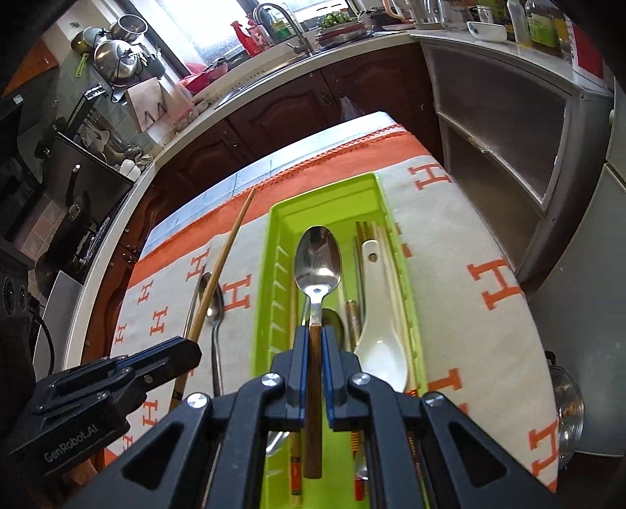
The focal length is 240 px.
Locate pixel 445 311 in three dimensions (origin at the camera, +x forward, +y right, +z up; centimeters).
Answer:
(16.4, 10.3, -3.2)

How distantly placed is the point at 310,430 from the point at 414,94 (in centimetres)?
97.4

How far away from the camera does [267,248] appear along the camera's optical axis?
0.22 meters

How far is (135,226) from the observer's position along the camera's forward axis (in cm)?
60.8

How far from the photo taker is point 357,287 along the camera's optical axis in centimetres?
20.4

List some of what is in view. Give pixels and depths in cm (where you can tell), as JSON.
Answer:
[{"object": "grey cabinet", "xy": [500, 129]}, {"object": "white ceramic spoon", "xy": [381, 345], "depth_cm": 15.6}, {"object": "wooden-handled steel spoon", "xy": [318, 262], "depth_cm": 14.0}]

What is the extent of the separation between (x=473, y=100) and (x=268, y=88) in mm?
632

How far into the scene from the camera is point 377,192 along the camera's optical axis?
0.716 feet

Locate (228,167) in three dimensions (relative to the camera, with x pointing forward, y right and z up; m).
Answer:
(0.827, -0.331, 0.395)

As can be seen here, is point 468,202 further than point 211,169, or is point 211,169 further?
point 211,169

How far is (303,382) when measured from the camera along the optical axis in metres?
0.08

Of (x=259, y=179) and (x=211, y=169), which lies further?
(x=211, y=169)

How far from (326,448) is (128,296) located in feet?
1.73

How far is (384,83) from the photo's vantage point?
0.62m

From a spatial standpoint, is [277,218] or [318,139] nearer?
[277,218]

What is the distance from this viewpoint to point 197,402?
0.209 feet

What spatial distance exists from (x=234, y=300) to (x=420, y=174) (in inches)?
10.43

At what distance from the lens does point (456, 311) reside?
0.16 m
